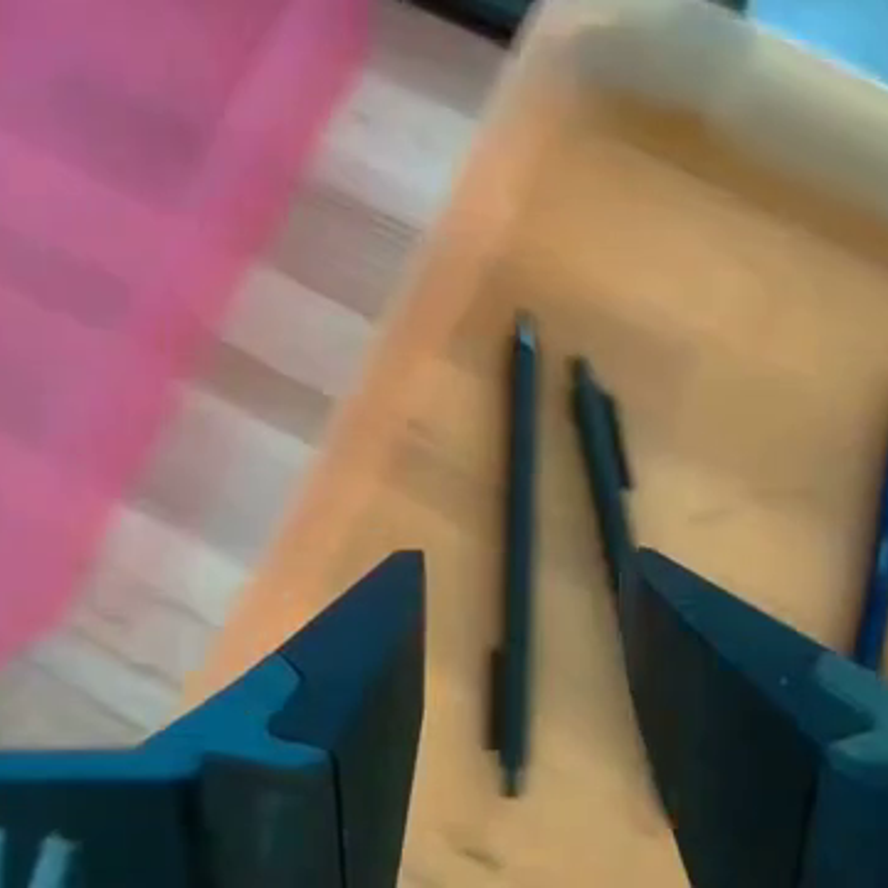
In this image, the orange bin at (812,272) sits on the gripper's right.
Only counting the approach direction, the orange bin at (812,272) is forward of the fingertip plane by 158 millimetres.
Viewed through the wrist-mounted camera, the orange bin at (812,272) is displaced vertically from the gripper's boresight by 19 millimetres up.
